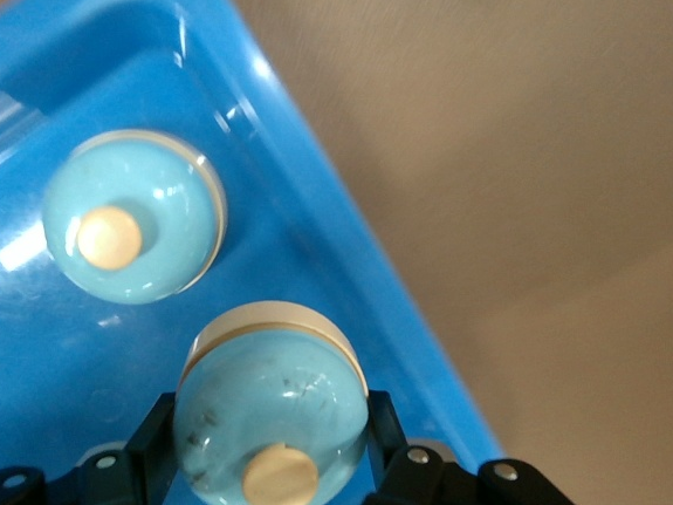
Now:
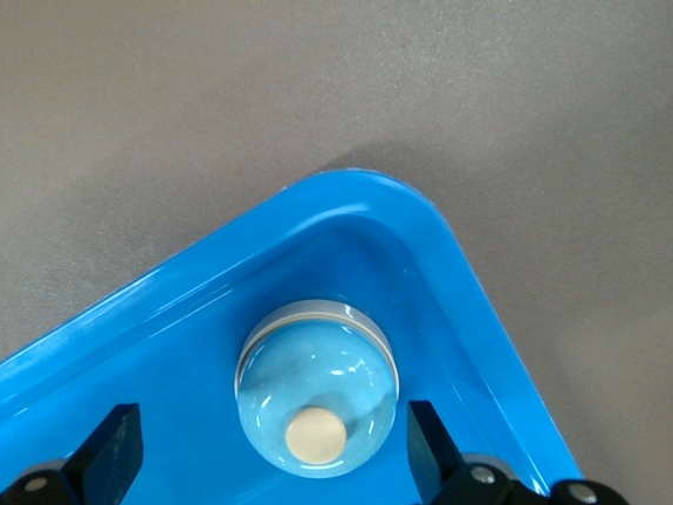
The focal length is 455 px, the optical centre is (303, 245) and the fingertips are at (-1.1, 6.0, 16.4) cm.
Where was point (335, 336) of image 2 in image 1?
[156, 157]
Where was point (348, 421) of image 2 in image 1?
[147, 234]
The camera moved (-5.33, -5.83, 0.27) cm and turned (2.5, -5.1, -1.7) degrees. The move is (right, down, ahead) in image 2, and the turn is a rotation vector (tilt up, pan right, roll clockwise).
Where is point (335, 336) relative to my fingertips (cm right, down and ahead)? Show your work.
Same point in image 1: (156, 157)
Lens distortion: small
Without the rotation = (156, 157) rotated by (-2.5, 5.1, 1.7) degrees = (203, 176)
Disparity in y = 176 - 336 = -160 px
Pixels from centre = 176 - 245 = -69 px
Depth = (focal length * move down - pixels from centre * move ahead) / disparity = (455 * (-5.83) - (-69) * 0.27) / (-160) = (-2652.65 - (-18.63)) / (-160) = -2634.02 / (-160) = 16.5 cm
Right of the camera = (x - centre x) * depth / focal length = (335 - 303) * 16.5 / 455 = 1.2 cm
Down from the camera = (y - centre y) * depth / focal length = (336 - 245) * 16.5 / 455 = 3.3 cm
Offset = (right, down, depth) - fingertips = (1.2, 3.3, 16.5) - (-1.1, 6.0, 16.4) = (2.3, -2.7, 0.1) cm
Between the fingers? no
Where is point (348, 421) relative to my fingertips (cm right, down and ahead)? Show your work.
Same point in image 1: (147, 234)
Lens distortion: small
Without the rotation = (147, 234) rotated by (-2.5, 5.1, 1.7) degrees = (191, 250)
Disparity in y = 250 - 421 = -171 px
Pixels from centre = 250 - 245 = 5 px
Depth = (focal length * move down - pixels from centre * move ahead) / disparity = (455 * (-5.83) - 5 * 0.27) / (-171) = (-2652.65 - 1.35) / (-171) = -2654 / (-171) = 15.5 cm
Right of the camera = (x - centre x) * depth / focal length = (348 - 303) * 15.5 / 455 = 1.5 cm
Down from the camera = (y - centre y) * depth / focal length = (421 - 245) * 15.5 / 455 = 6.0 cm
Offset = (right, down, depth) - fingertips = (1.5, 6.0, 15.5) - (-1.1, 6.0, 16.4) = (2.6, 0.0, -0.9) cm
Between the fingers? maybe
